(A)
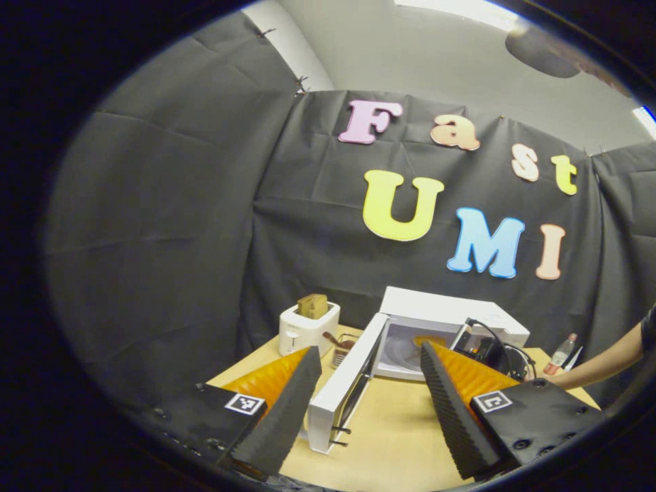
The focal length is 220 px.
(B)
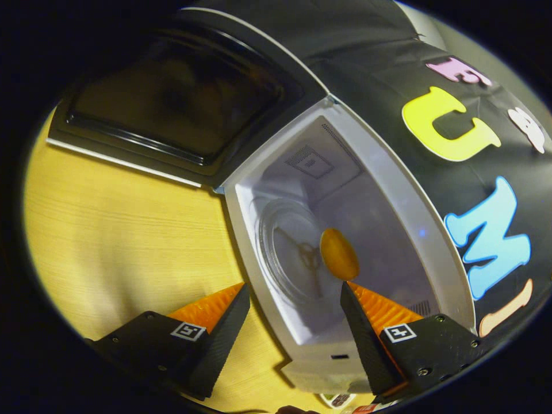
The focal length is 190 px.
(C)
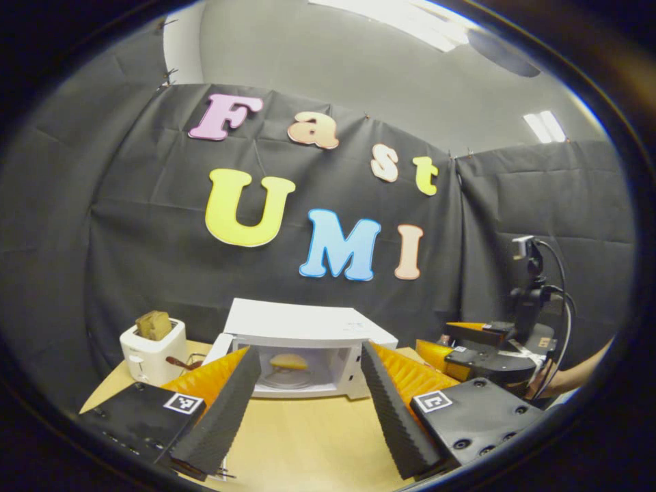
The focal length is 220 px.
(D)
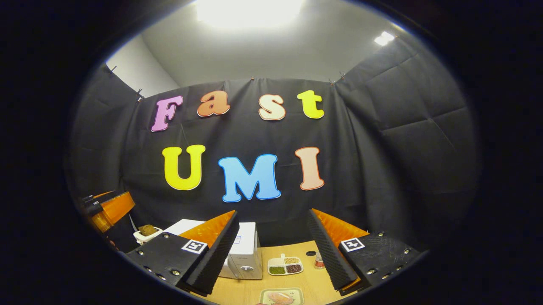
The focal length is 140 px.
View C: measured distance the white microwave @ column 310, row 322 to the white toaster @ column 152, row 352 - 0.42 meters
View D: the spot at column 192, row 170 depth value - 0.69 meters
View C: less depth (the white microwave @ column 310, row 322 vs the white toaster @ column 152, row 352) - The white toaster
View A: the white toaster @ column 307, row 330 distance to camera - 0.55 meters
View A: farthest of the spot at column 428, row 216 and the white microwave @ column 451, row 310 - The spot at column 428, row 216
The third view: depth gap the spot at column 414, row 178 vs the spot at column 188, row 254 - 0.50 meters
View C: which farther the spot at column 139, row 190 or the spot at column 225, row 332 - The spot at column 139, row 190
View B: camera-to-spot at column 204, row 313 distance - 0.10 meters
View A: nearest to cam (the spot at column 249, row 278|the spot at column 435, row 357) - The spot at column 435, row 357
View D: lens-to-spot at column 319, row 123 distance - 0.89 meters
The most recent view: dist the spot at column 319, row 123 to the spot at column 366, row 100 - 0.39 meters
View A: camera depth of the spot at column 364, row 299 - 0.91 meters
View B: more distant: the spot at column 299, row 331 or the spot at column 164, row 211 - The spot at column 164, row 211
